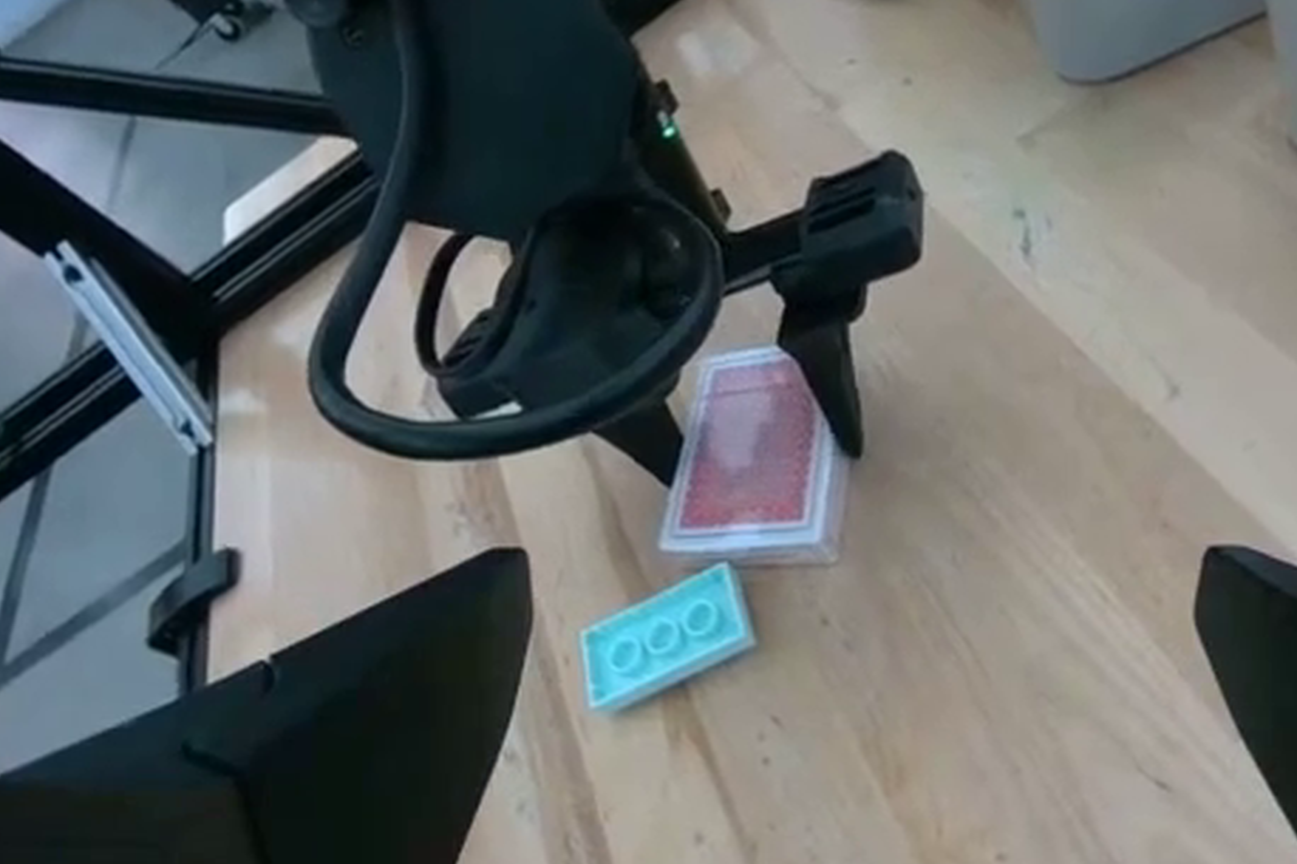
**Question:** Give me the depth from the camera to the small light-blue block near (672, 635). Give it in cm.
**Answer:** Close to 33.1 centimeters.

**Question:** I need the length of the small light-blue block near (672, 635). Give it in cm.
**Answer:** around 6.7 centimeters

